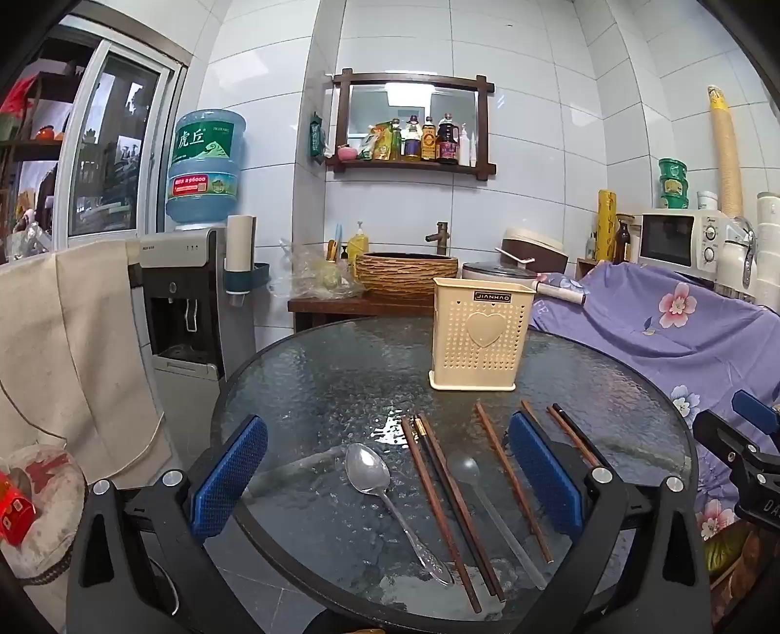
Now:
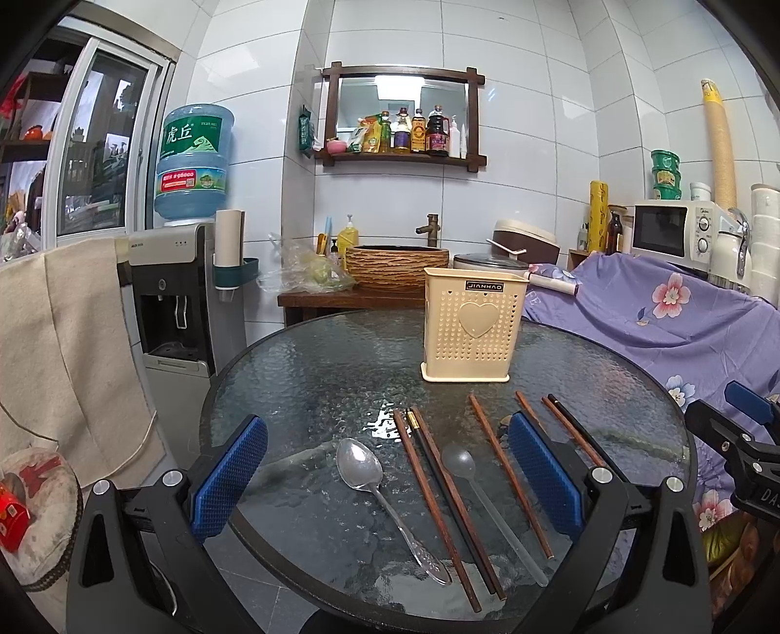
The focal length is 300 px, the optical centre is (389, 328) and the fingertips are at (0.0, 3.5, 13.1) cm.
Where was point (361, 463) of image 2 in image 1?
[370, 468]
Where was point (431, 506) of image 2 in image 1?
[436, 510]
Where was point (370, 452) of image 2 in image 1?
[378, 458]
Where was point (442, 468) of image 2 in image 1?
[447, 474]
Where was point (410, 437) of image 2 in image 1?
[417, 443]
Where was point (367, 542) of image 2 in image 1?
[373, 544]
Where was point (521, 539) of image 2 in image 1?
[522, 544]
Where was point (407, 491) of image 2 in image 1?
[413, 496]
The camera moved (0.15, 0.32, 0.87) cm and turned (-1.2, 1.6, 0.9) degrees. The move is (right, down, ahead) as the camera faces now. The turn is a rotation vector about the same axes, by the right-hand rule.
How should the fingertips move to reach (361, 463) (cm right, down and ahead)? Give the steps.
Same point in image 1: (370, 468)
Lens distortion: small
Corrected for the turn = (370, 468) rotated by (1.2, -1.6, -0.9) degrees = (364, 461)
Parallax in x = 364 − 361 = 3 px, too small to triangulate
Depth ≈ 23.8 cm
Right of the camera ≈ -2.4 cm
Down from the camera ≈ 11.6 cm
Offset = (right, down, depth) − fingertips = (-2.4, 11.6, 23.8) − (0.0, 3.5, 13.1) = (-2.4, 8.1, 10.7) cm
Between the fingers? no
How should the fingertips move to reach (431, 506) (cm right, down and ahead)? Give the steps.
Same point in image 1: (436, 510)
Lens distortion: too large to triangulate
Depth ≈ 21.2 cm
Right of the camera ≈ 3.4 cm
Down from the camera ≈ 14.6 cm
Offset = (right, down, depth) − fingertips = (3.4, 14.6, 21.2) − (0.0, 3.5, 13.1) = (3.4, 11.1, 8.1) cm
Between the fingers? no
